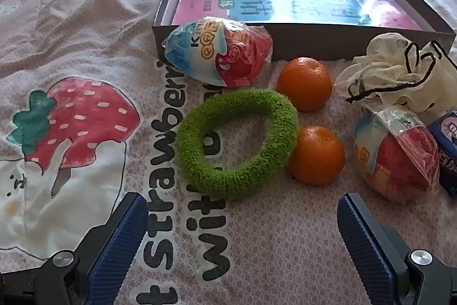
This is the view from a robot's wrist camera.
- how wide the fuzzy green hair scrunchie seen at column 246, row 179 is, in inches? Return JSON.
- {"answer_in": 2.9}
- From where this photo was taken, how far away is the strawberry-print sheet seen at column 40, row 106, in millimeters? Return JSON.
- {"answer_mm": 205}
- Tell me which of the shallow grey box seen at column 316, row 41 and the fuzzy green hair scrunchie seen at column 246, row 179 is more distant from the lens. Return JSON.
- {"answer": "shallow grey box"}
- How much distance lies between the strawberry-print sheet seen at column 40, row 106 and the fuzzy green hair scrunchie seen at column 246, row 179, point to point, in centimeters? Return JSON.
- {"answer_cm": 17.9}
